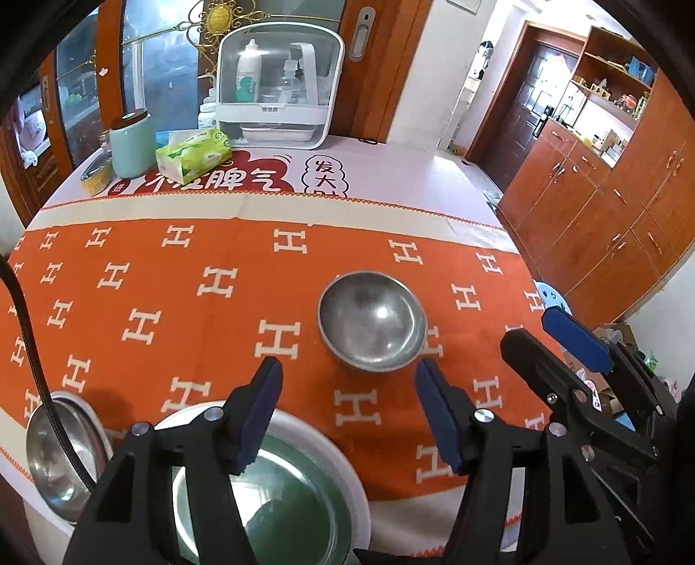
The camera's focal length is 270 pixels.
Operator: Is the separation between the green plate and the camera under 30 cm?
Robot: yes
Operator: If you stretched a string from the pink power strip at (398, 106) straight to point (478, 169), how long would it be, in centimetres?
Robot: not visible
